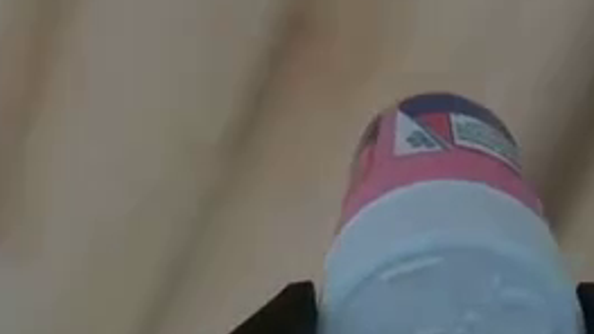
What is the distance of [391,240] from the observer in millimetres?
95

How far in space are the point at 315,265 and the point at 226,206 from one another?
4.2 centimetres

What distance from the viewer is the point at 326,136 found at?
278 mm

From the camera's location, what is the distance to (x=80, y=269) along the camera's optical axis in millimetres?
292

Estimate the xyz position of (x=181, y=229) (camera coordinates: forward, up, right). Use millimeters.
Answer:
(288, -24, -43)

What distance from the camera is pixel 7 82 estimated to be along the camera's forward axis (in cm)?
27.5

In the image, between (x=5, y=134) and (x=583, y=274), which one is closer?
(x=583, y=274)

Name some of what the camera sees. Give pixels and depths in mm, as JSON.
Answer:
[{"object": "white cap", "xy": [446, 269], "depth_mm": 92}]

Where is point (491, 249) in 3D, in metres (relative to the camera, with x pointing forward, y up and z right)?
(0.091, -0.011, 0.025)

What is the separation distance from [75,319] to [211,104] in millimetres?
102

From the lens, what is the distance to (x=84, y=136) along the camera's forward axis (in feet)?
0.917

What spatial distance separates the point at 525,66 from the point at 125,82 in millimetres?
148

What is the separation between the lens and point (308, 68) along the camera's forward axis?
272mm

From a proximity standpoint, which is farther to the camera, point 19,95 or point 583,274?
point 19,95

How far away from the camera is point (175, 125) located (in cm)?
27.8

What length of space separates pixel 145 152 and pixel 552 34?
0.519 feet

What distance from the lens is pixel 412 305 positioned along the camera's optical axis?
0.094m

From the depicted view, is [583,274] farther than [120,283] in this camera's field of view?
No
